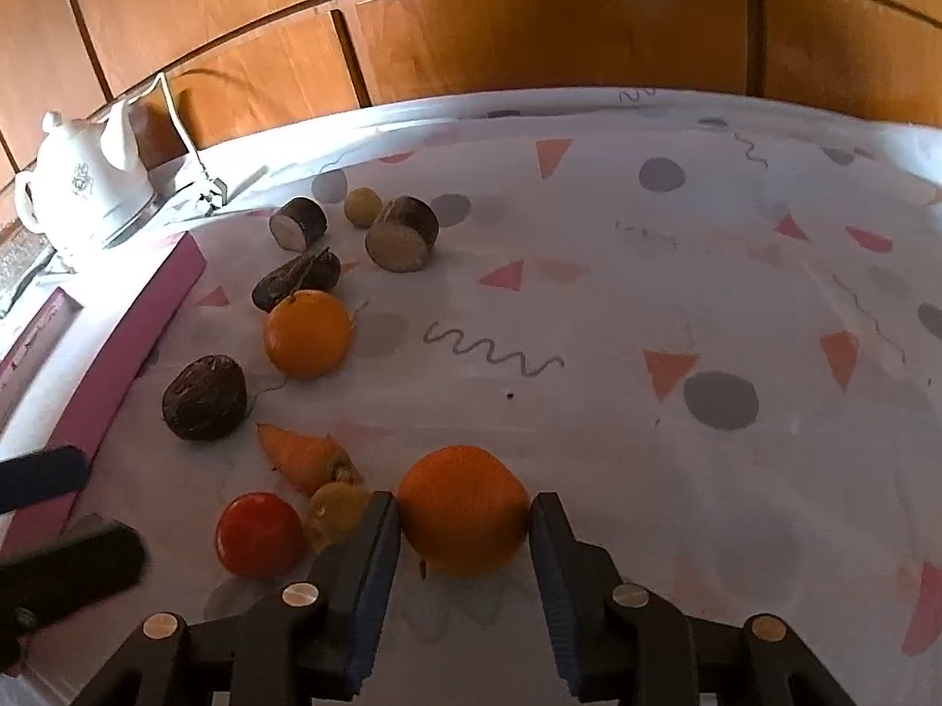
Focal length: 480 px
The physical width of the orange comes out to 3.6cm.
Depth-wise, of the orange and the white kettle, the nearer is the orange.
